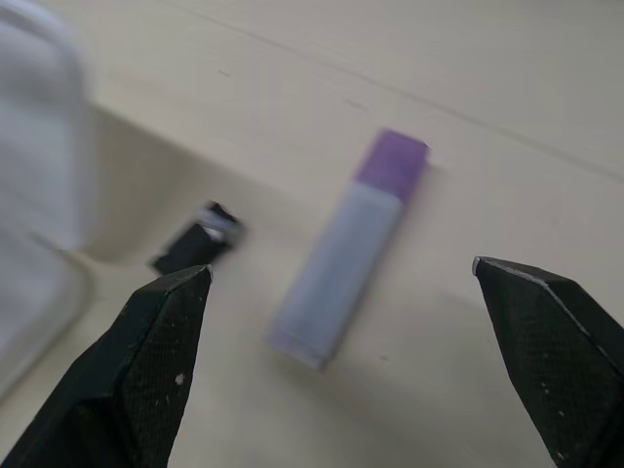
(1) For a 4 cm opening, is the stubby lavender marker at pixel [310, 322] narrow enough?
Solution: Yes.
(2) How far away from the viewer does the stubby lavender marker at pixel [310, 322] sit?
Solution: The camera is 14.6 cm from the stubby lavender marker at pixel [310, 322].
